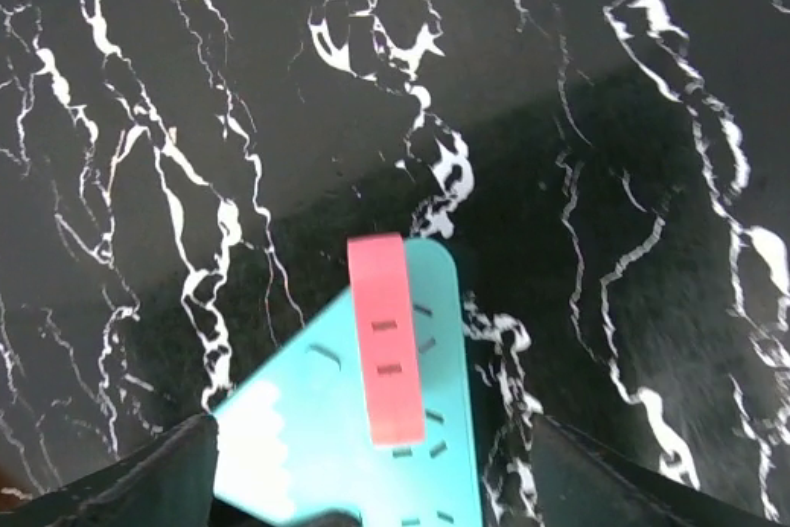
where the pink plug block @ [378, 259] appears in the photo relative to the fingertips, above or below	Above.
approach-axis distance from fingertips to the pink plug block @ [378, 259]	0.048 m.
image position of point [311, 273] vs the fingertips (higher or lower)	Higher.
